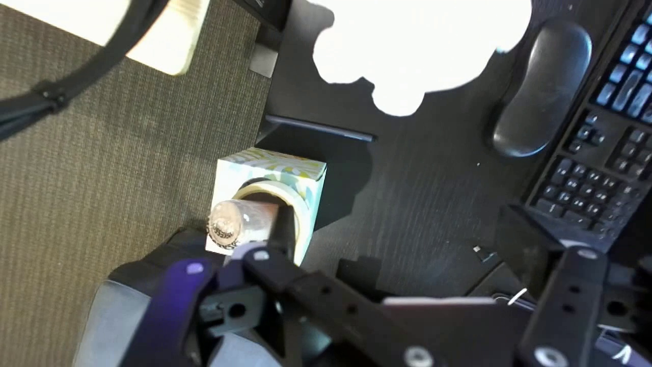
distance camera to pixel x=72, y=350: 153.7 centimetres.
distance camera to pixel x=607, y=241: 49.3 centimetres.
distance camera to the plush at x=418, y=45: 49.1 centimetres.
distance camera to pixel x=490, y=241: 54.0 centimetres.
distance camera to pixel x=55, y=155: 136.0 centimetres.
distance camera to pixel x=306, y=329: 9.7 centimetres.
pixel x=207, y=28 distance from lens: 121.2 centimetres.
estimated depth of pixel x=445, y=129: 51.2 centimetres.
